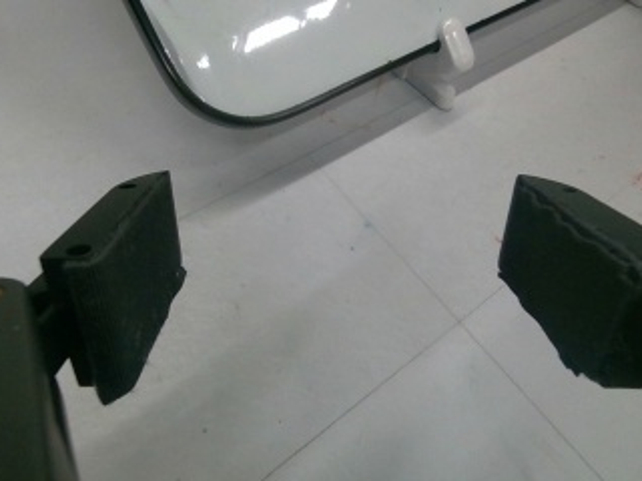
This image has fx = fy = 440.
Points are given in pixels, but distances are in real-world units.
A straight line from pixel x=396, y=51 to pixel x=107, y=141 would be 12.7 cm long.
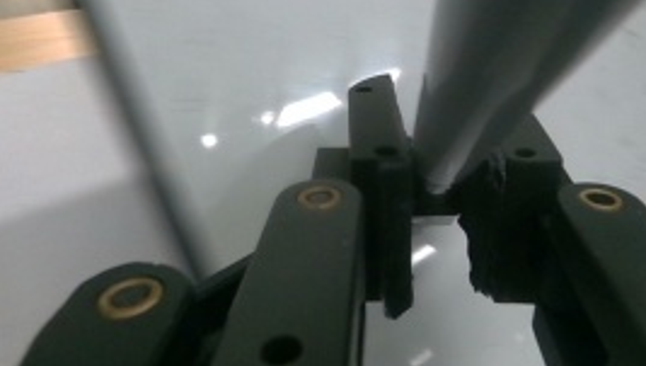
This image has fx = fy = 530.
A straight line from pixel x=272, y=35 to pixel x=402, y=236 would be 5.4 cm long.
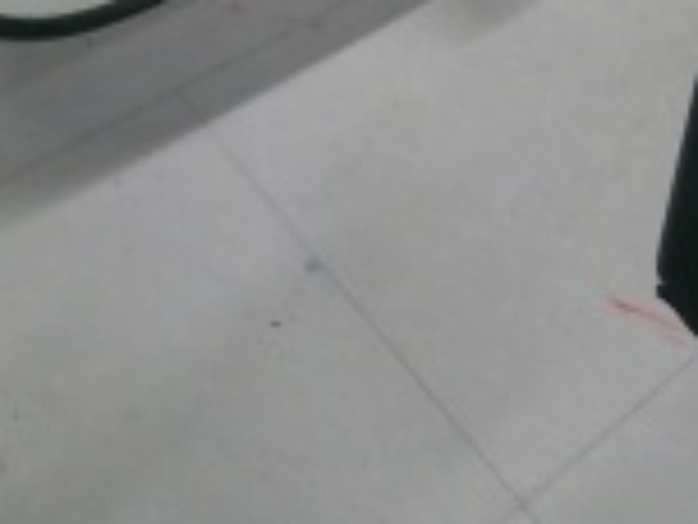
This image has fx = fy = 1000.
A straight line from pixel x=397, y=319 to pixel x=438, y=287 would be 1.0 cm long.
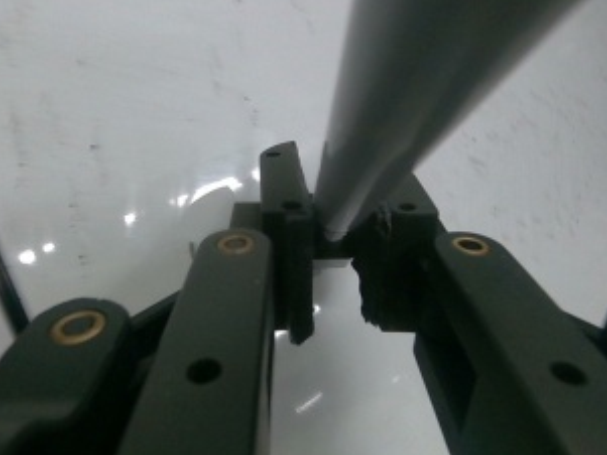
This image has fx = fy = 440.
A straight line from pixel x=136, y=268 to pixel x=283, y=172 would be 4.0 cm long.
